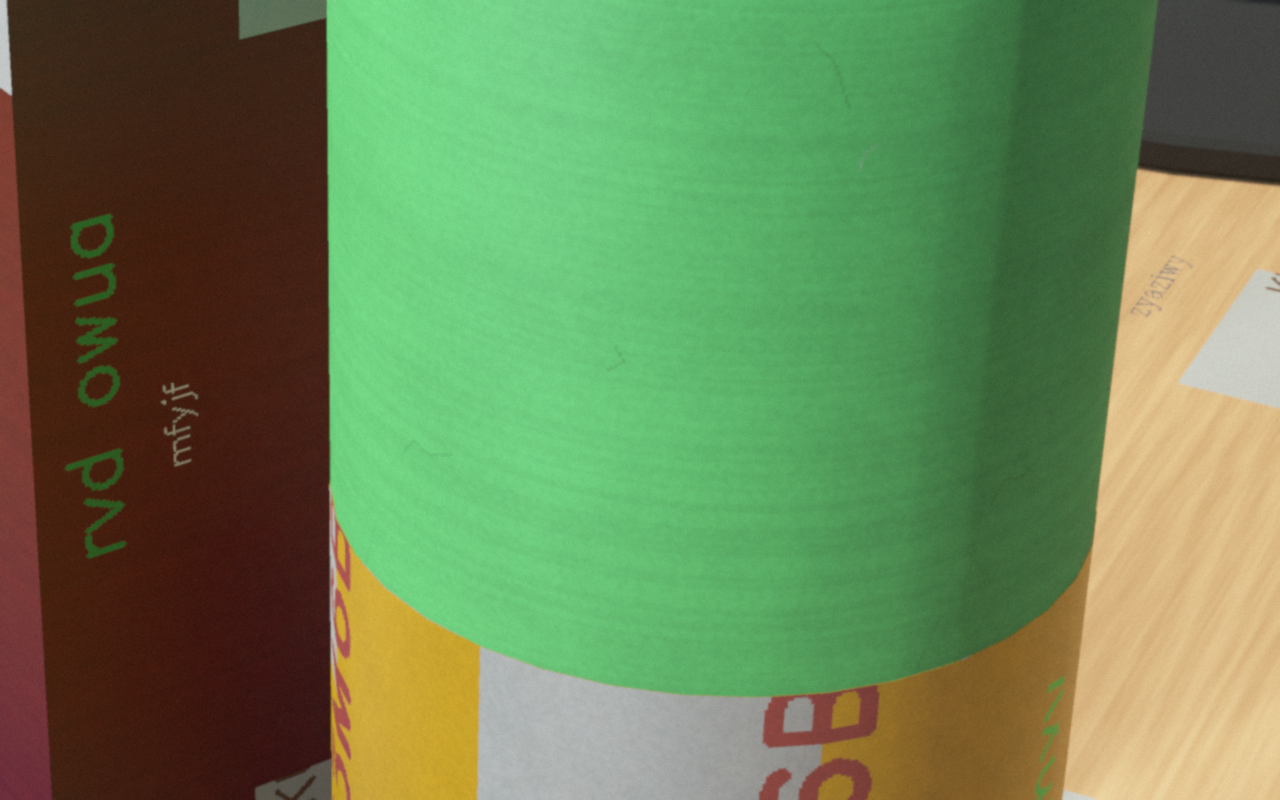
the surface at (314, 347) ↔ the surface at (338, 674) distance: 70 mm
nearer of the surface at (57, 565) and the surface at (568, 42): the surface at (568, 42)
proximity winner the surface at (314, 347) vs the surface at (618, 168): the surface at (618, 168)
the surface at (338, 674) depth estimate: 398 mm
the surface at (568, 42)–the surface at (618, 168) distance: 13 mm
